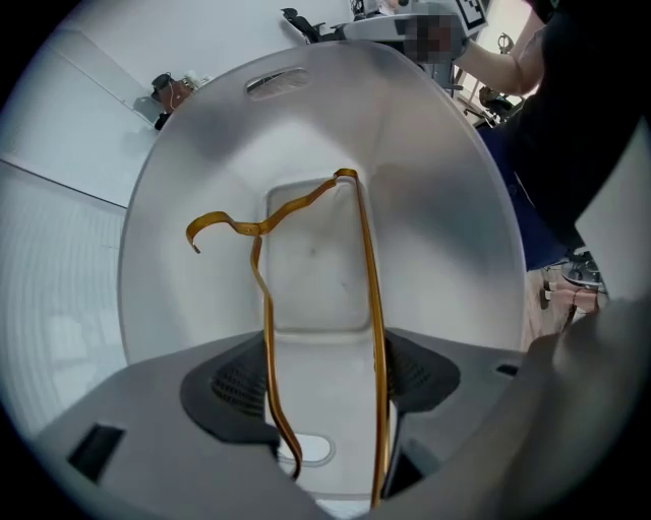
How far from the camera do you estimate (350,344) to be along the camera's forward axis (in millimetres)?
256

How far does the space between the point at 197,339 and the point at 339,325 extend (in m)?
0.374

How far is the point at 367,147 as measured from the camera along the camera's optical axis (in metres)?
0.297

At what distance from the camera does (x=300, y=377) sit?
259 mm

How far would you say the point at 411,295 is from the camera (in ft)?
0.826

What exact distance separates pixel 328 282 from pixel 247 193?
0.276 meters

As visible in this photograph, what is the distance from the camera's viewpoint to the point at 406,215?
10.62 inches

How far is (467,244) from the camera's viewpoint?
241 mm

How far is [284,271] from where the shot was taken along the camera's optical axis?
294 mm

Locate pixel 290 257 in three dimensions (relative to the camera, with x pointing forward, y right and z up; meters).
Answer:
(0.296, -0.070, 0.001)

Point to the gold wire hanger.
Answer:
(374, 304)

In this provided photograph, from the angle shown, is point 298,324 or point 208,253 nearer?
point 298,324

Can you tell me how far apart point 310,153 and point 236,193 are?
20.1cm

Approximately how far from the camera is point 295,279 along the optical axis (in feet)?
0.947

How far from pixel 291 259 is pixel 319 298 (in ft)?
0.304

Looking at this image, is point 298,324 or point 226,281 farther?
point 226,281

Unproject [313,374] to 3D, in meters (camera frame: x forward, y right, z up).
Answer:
(0.257, -0.024, -0.227)
